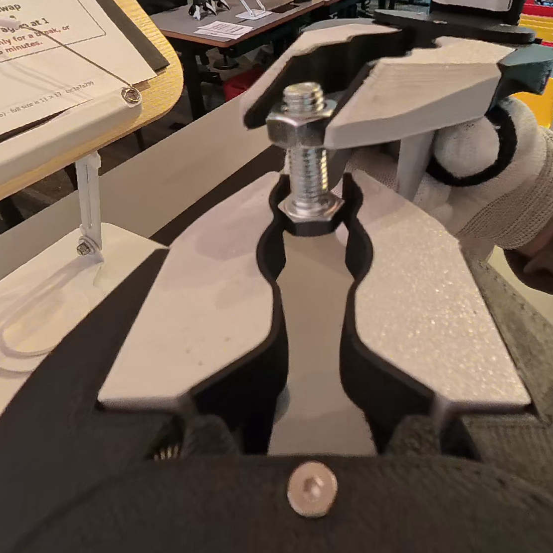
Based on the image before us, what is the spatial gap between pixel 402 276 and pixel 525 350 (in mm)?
26

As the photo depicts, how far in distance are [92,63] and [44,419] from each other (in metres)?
0.275

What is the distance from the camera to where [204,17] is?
238.8cm

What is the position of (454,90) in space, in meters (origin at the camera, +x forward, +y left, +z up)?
(0.095, -0.047, 0.050)

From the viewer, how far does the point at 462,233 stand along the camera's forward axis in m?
0.217

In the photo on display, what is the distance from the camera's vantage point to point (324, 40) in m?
0.115

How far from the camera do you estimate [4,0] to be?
245mm

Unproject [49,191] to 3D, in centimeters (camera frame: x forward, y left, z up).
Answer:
(241.1, 128.5, 53.3)

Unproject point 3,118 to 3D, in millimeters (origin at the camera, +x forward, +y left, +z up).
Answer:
(234, 153, 93)

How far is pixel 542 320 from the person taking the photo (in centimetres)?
7.3

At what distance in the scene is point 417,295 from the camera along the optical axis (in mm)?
80

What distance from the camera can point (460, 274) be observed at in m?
0.083

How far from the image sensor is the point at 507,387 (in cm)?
6.5

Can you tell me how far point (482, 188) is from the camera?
186 millimetres
